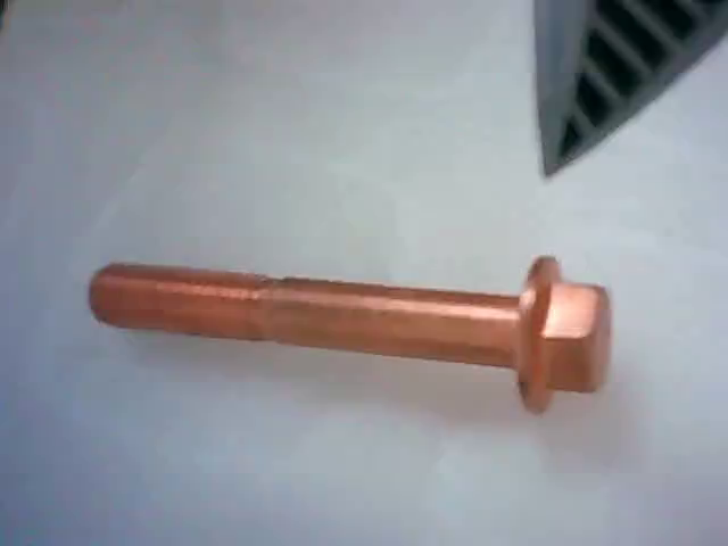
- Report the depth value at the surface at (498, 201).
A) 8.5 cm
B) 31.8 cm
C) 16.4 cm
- C)
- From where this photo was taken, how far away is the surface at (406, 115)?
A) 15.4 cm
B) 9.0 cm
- A)
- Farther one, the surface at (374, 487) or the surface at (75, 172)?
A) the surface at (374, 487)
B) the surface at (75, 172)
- A)
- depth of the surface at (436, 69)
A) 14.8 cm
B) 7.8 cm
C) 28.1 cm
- A)
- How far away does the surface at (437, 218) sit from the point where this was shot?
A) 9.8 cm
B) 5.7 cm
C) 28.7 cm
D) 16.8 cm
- D)
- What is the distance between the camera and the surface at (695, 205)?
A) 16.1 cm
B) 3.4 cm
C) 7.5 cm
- A)
